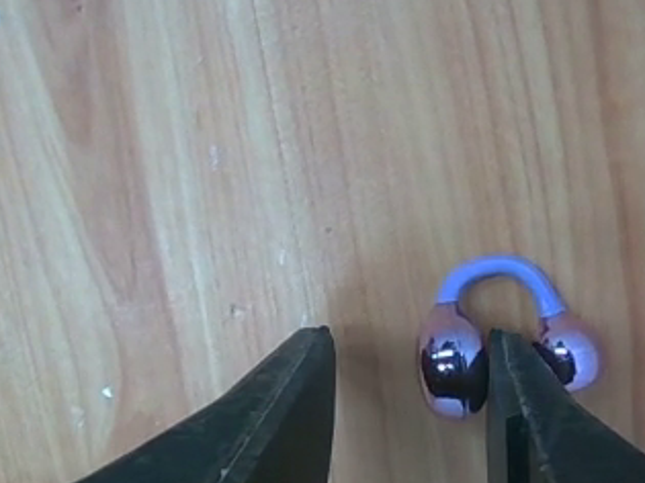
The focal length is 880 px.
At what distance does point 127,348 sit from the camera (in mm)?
167

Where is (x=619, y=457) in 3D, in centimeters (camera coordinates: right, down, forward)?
(3.0, 2.2, 8.5)

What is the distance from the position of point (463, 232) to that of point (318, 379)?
0.036 meters

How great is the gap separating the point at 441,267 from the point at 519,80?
34mm

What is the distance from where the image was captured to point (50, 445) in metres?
0.175

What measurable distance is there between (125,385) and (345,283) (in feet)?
0.154

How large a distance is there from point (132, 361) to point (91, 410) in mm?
14

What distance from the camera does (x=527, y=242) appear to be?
0.145m

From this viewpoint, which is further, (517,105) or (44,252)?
(44,252)

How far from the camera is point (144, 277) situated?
163 millimetres

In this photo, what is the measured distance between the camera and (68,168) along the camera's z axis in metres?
0.161

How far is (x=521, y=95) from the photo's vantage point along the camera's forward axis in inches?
5.52

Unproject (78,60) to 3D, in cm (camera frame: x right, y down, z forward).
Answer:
(-4.1, -3.1, 15.6)

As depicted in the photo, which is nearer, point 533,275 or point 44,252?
point 533,275

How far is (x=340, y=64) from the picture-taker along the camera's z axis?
0.479ft

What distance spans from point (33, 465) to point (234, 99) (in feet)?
0.271

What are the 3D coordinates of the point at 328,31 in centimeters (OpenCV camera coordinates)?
(0.1, -3.4, 14.5)

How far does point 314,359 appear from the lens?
13.2 centimetres

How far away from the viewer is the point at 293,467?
0.114 meters

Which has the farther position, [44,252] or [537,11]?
[44,252]
